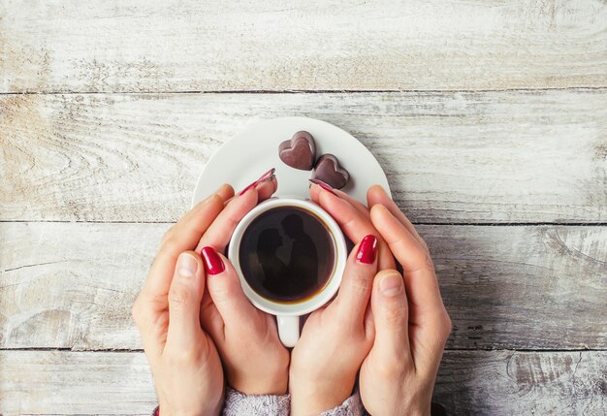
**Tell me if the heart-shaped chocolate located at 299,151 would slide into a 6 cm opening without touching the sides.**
Yes.

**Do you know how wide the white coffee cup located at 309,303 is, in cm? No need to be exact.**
7 cm.

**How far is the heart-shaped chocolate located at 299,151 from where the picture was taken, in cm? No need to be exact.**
66 cm.

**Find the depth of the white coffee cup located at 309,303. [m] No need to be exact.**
0.62 m.

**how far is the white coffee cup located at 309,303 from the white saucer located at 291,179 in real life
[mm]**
108 mm.

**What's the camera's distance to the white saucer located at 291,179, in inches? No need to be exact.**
27 in.

